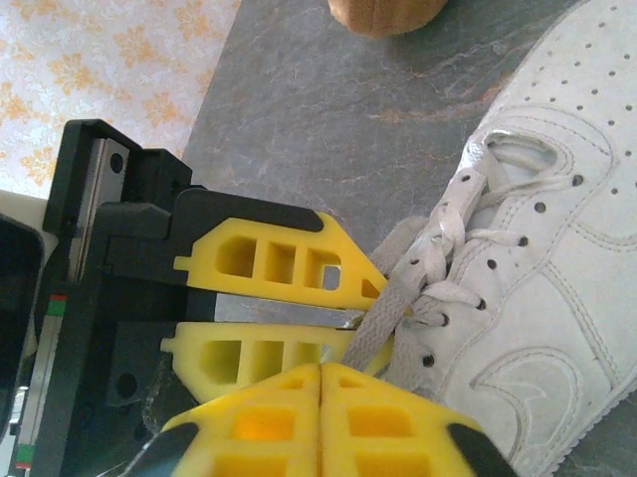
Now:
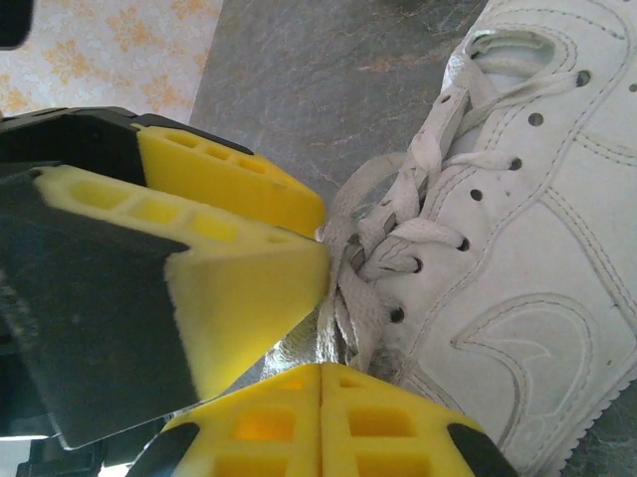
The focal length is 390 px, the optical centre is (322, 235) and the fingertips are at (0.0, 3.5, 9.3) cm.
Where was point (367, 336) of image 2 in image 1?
[407, 378]
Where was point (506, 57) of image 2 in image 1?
[517, 152]
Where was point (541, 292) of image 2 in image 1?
[541, 346]
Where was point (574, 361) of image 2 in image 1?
[564, 401]
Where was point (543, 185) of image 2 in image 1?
[544, 260]
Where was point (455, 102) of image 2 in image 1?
[476, 185]
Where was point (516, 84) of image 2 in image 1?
[525, 178]
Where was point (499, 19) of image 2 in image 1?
[512, 121]
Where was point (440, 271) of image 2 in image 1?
[462, 326]
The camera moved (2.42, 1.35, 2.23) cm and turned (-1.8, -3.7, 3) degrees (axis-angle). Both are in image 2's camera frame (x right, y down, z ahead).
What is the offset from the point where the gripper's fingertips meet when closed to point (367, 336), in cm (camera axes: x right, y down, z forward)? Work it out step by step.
Match in image 1: (407, 378)
Lens distortion: small
Corrected for the turn = (407, 378) rotated by (1.8, 3.7, -3) degrees = (440, 361)
Parallax in x = 440 - 367 = 73 px
Pixels from centre = 440 - 322 = 118 px
Depth = (focal length * move right - pixels from centre * move ahead) / parallax = (390 * 2.42 - 118 * 2.23) / 73 = (943.8 - 263.14) / 73 = 680.66 / 73 = 9.3 cm
Right of the camera = (x - centre x) * depth / focal length = (367 - 322) * 9.3 / 390 = 1.1 cm
Down from the camera = (y - centre y) * depth / focal length = (336 - 235) * 9.3 / 390 = 2.4 cm
From the fingertips = (right, down, depth) - fingertips = (1.1, 2.4, 9.3) - (0.0, 3.5, 9.3) = (1.1, -1.1, 0.0) cm
Between the fingers? yes
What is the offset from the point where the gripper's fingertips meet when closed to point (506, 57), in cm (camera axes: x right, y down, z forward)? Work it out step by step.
Match in image 1: (517, 152)
Lens distortion: small
Corrected for the turn = (517, 152) rotated by (1.8, 3.7, -3) degrees = (546, 125)
Parallax in y = 125 - 57 = 68 px
Pixels from centre = 125 - 235 = -110 px
Depth = (focal length * move down - pixels from centre * move ahead) / parallax = (390 * 1.35 - (-110) * 2.23) / 68 = (526.5 - (-245.3)) / 68 = 771.8 / 68 = 11.3 cm
Right of the camera = (x - centre x) * depth / focal length = (506 - 322) * 11.3 / 390 = 5.3 cm
Down from the camera = (y - centre y) * depth / focal length = (57 - 235) * 11.3 / 390 = -5.2 cm
From the fingertips = (right, down, depth) - fingertips = (5.3, -5.2, 11.3) - (0.0, 3.5, 9.3) = (5.3, -8.7, 2.0) cm
Between the fingers? no
